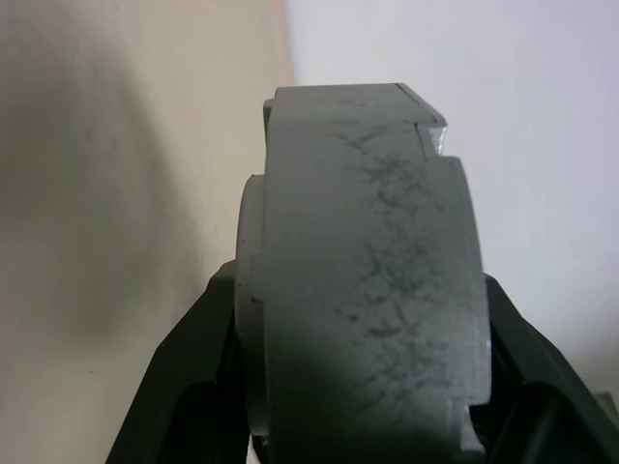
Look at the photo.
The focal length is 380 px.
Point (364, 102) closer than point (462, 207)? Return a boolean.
false
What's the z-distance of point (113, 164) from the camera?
I'd say 0.142 meters.
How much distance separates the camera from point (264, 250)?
Somewhere near 0.060 meters.
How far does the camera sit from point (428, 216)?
Around 0.062 meters.
